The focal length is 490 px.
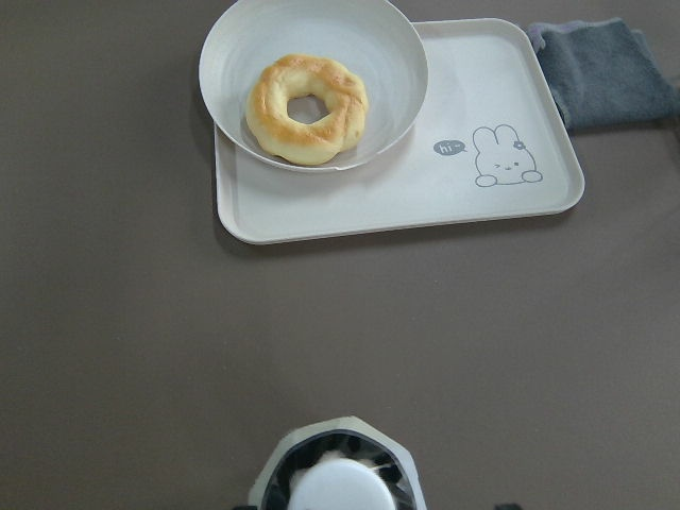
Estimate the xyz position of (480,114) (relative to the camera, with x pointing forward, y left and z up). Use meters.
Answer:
(0.454, -0.129, 0.132)

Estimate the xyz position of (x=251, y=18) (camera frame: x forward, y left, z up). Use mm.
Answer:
(454, 82, 220)

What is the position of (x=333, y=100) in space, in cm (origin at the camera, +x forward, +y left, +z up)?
(41.7, 0.6, 13.3)

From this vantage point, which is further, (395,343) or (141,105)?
(141,105)

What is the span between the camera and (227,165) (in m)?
0.42

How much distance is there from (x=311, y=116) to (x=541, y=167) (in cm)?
20.6

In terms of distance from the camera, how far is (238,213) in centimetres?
40.1

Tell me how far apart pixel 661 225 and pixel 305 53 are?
348mm

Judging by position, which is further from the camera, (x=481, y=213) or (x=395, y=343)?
(x=481, y=213)

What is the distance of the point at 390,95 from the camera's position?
1.471 ft

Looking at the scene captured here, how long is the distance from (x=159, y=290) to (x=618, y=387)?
34.7 centimetres

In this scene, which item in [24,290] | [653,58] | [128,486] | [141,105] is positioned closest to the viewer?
[128,486]

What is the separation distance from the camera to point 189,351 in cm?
35.7

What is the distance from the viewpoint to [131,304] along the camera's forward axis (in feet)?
1.21

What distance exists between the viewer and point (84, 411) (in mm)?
337

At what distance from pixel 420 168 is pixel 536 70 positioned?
161mm

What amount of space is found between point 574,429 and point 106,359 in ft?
1.10

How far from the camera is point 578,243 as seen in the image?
406 millimetres

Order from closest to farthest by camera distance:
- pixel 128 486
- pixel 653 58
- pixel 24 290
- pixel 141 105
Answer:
pixel 128 486, pixel 24 290, pixel 141 105, pixel 653 58

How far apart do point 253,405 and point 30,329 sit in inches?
6.80

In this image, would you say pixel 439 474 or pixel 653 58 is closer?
pixel 439 474

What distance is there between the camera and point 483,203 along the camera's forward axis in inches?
16.37

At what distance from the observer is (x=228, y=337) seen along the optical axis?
36.2cm
